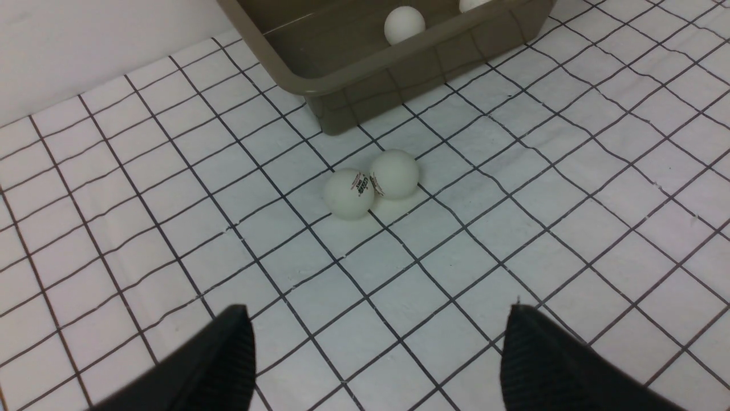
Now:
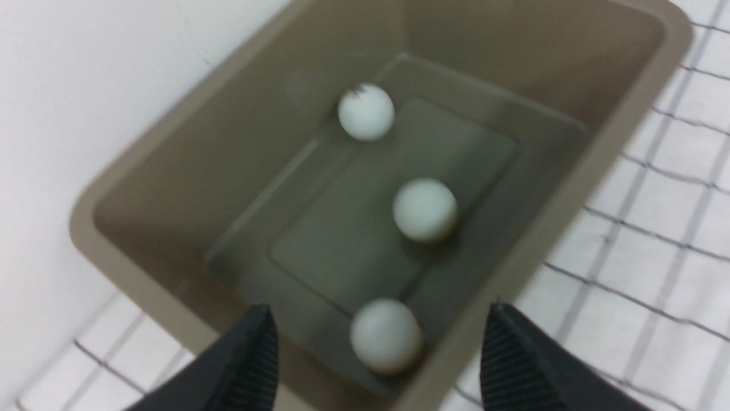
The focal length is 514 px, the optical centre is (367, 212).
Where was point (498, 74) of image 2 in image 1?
out of view
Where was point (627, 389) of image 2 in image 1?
[474, 167]
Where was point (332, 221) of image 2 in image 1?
[348, 42]
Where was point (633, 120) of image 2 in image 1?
[534, 2]
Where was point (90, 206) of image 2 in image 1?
out of view
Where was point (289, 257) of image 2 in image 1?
[312, 52]
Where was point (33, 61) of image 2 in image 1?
out of view
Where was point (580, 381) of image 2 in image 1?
on the gripper
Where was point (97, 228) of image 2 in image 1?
out of view
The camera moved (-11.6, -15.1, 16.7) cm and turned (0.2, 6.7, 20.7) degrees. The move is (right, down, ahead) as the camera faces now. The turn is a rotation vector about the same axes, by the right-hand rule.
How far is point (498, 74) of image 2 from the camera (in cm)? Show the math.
Same point in image 1: out of view, so can't triangulate
Estimated depth ≈ 38.2 cm
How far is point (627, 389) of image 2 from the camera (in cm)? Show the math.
Same point in image 1: (474, 167)
Lens distortion: small
With the camera's turn undone = (474, 167) rotated by (-0.2, -6.7, -20.7) degrees = (392, 146)
Parallax in y = 146 − 389 = -243 px
Pixels from centre = 146 − 212 = -66 px
Depth = (focal length × move down − pixels from centre × move ahead) / parallax = (514 × (-15.1) − (-66) × 16.7) / (-243) = (-7761.4 − (-1102.2)) / (-243) = -6659.2 / (-243) = 27.4 cm
